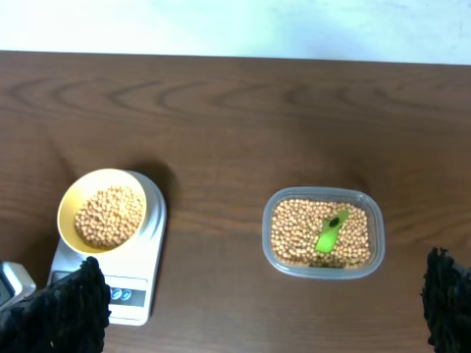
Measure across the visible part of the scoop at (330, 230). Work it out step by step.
True size ≈ 6.1 cm
Edges: (320, 251), (339, 213)
Size in the image = √((339 - 320)² + (251 - 213)²) = 42 px
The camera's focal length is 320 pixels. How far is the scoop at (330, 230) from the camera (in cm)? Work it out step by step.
Distance from the camera = focal length × true size / size in the image = 320 × 6.1 / 42 = 46.5 cm
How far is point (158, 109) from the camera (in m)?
0.582
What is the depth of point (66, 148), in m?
0.559
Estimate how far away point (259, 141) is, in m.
0.551
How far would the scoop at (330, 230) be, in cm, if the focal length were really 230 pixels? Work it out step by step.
Distance from the camera = focal length × true size / size in the image = 230 × 6.1 / 42 = 33.4 cm
